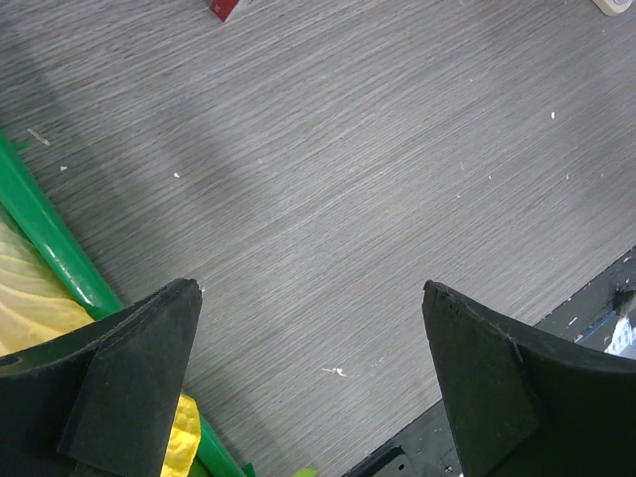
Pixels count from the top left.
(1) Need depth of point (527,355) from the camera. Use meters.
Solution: Roughly 0.079 m
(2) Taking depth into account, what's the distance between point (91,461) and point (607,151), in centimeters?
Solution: Roughly 44.9 cm
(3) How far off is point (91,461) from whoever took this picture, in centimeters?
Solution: Roughly 7.8 cm
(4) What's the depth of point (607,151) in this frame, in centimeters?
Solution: Roughly 36.6 cm
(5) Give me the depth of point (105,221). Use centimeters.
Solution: Roughly 21.5 cm
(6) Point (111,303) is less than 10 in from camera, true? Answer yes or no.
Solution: Yes
